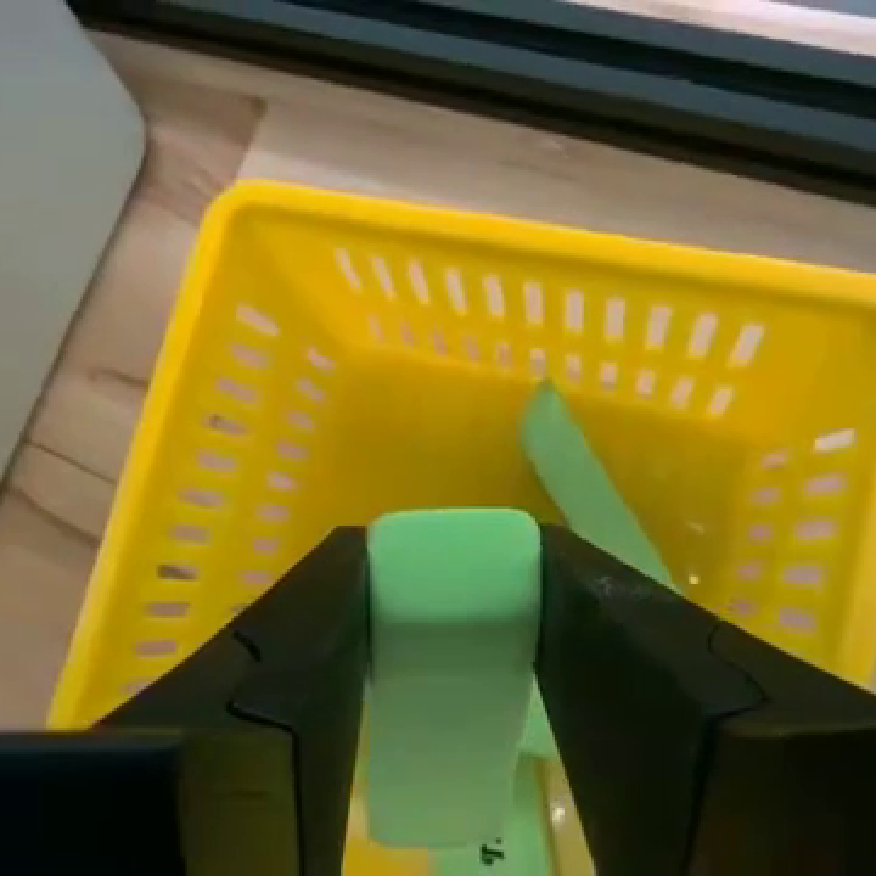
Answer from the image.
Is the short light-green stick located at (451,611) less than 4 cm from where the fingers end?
Yes.
